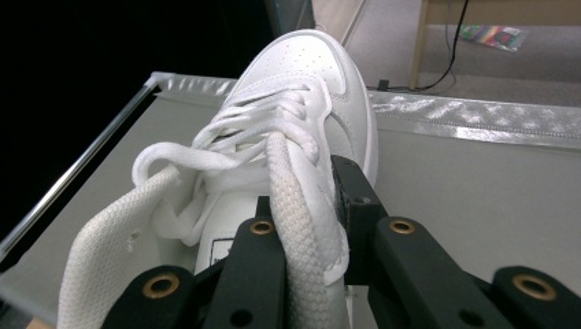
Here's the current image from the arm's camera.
### Let me know the depth of the grey shelf seen at (480, 178). Use cm. Just the number.
21.0

### Give the depth of the point at (308, 310) relative to the camera. Use cm. Just the number.
6.3

### I'd like to know which is nearer the camera: the point at (114, 156) or the point at (518, 54).
point at (114, 156)

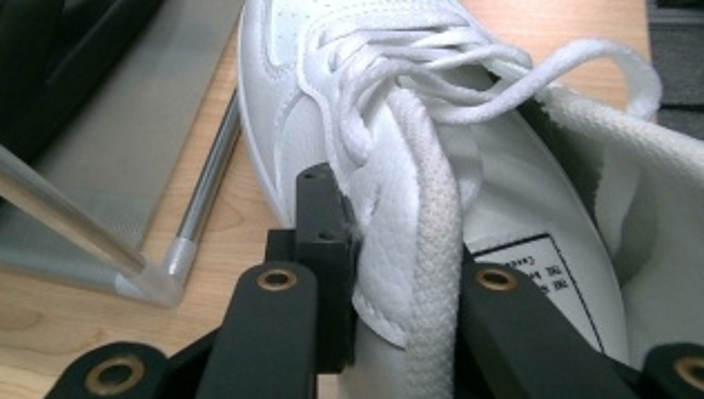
### Let me know the depth of the point at (408, 393). Use cm. Just the number.
7.4

### Give the depth of the point at (566, 212) relative to the camera. Use cm. Just the number.
14.2

### I'd like to know which is nearer the camera: the point at (502, 304) or the point at (206, 112).
point at (502, 304)

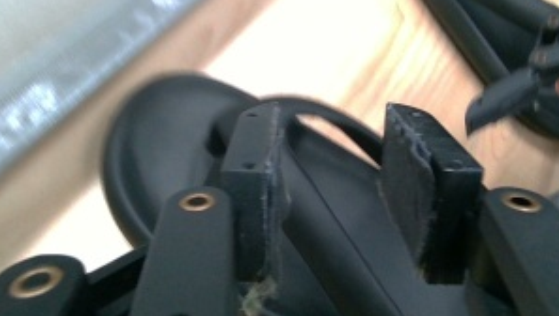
### Let me know the depth of the sandal seen at (204, 151). Use cm. Just the number.
22.7

### Give the depth of the point at (64, 100) relative to the camera. Use cm. Just the number.
23.2

### I'd like to know which is nearer the camera: the point at (426, 83) or the point at (40, 79).
point at (40, 79)

